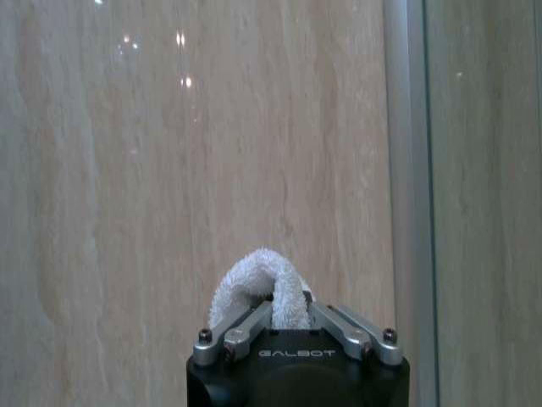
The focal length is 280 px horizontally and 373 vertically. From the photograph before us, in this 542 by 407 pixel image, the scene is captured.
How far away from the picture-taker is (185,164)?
318mm

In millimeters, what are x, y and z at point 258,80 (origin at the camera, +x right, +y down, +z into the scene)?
(-18, -114, 331)

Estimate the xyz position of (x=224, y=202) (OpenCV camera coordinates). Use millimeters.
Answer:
(-57, -4, 326)

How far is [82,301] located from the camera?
0.989ft

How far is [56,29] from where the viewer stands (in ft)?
0.964

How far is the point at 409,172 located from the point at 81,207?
1.243 feet

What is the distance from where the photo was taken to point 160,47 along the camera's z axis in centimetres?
31.2

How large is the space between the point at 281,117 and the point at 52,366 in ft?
1.088

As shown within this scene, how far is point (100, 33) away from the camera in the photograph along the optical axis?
30.1cm

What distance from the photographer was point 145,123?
1.017 ft

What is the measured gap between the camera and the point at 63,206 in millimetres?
297

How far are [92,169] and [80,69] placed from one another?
8.2cm

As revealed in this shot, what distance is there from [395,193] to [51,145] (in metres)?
0.402

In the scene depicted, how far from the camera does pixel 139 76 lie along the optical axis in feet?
1.011

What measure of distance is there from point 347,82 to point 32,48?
35.5 cm

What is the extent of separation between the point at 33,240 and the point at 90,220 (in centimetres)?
5.8

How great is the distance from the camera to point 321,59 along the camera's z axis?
34.3cm

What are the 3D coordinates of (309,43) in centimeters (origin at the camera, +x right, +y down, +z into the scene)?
(4.5, -15.1, 34.1)
